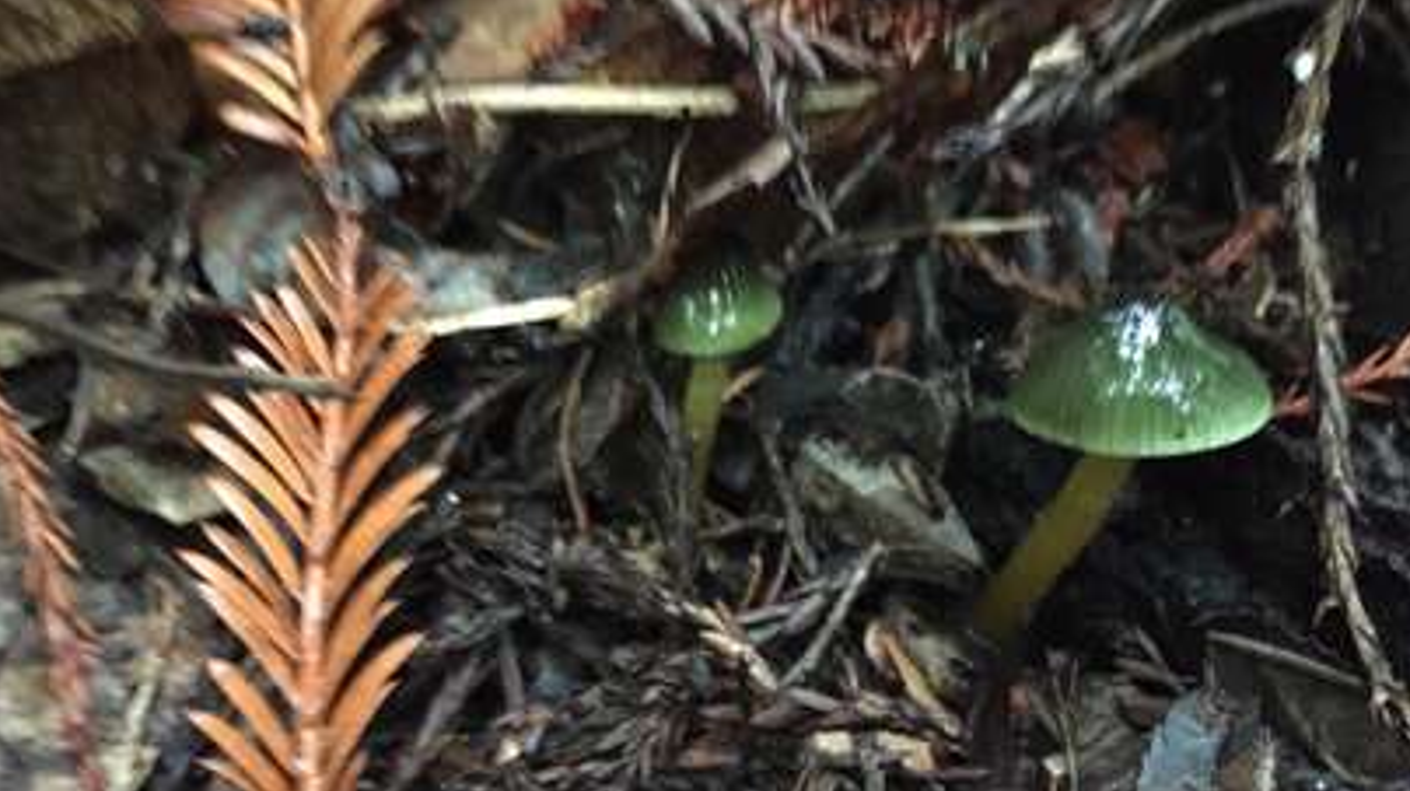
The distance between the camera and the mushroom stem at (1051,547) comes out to 185mm.
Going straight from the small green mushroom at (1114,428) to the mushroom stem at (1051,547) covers 12mm.
